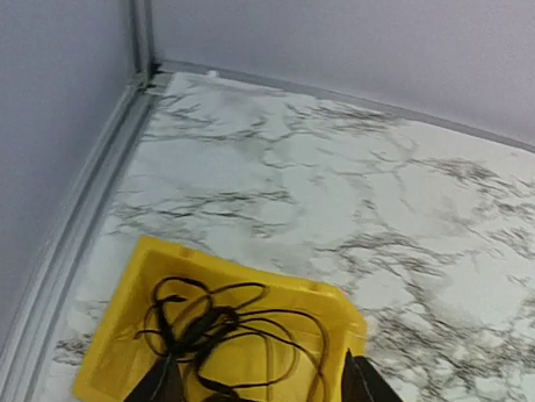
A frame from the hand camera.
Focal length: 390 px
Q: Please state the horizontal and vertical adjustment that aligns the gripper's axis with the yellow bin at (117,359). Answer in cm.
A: Left: 9.7 centimeters, down: 12.7 centimeters.
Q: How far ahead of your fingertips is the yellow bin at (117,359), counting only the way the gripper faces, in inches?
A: 3.9 inches.
